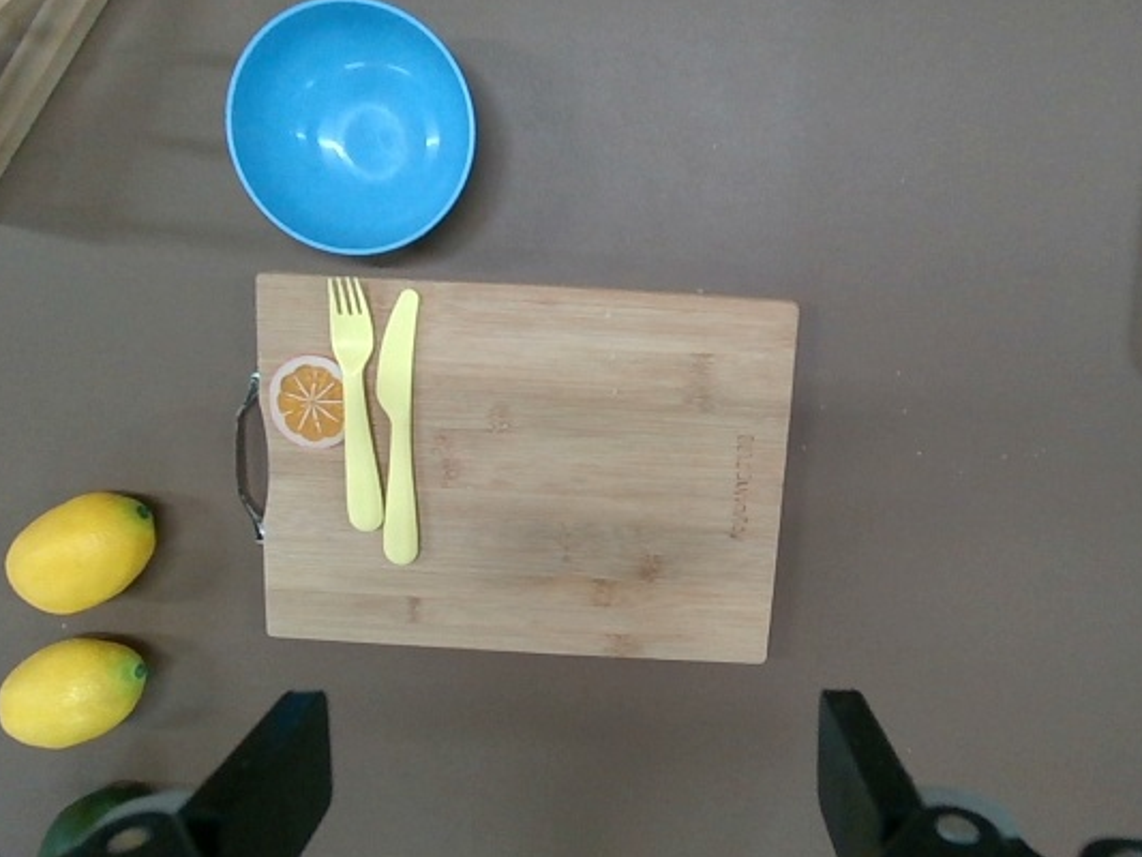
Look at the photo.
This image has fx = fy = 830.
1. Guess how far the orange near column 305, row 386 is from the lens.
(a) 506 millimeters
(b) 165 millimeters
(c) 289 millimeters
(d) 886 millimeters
a
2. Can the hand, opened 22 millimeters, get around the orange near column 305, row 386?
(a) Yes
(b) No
b
